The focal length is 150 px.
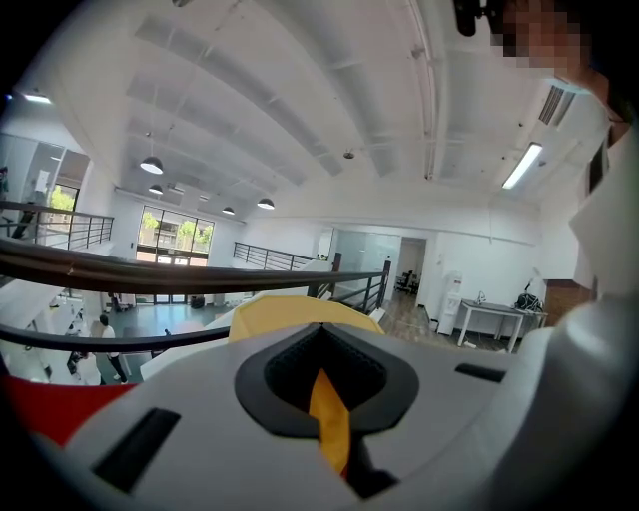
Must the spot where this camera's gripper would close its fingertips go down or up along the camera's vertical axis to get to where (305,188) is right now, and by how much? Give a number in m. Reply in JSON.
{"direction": "up", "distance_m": 2.098}

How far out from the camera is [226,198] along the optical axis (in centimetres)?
536.7

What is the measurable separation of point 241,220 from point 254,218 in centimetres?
78.8

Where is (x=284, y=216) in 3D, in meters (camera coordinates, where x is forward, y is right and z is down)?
(4.947, -1.194, -1.181)

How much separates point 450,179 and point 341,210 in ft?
8.989

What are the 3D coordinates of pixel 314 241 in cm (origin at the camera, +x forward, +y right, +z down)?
(453.1, -16.5, -30.2)

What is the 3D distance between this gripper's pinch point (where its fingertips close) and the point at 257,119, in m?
3.609

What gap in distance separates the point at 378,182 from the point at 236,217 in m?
5.555

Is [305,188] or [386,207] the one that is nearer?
[386,207]

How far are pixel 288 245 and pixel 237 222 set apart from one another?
2.841 meters

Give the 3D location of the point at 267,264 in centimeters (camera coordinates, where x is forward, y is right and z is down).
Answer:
(502.1, -180.2, 48.2)

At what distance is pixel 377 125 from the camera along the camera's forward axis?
2262 millimetres

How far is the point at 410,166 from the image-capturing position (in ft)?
10.032

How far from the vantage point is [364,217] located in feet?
11.946

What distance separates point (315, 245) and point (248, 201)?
3780mm

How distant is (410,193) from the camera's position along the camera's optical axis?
309.7 cm

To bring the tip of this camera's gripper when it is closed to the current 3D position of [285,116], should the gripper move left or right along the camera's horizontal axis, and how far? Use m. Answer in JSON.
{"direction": "left", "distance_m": 0.648}

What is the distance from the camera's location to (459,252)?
2.565 m

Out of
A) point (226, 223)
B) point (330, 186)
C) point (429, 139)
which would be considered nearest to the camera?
point (429, 139)

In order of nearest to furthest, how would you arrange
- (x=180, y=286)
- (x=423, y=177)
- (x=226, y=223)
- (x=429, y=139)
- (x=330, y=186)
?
(x=180, y=286), (x=429, y=139), (x=423, y=177), (x=330, y=186), (x=226, y=223)

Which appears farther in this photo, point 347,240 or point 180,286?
point 347,240

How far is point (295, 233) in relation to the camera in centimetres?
485.2

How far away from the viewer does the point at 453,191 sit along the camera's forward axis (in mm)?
2578

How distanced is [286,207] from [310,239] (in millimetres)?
1453

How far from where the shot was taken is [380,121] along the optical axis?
215.6 centimetres

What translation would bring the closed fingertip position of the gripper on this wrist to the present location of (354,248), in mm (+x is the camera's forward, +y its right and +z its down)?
(4630, 1124, -149)

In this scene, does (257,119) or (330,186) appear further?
(330,186)
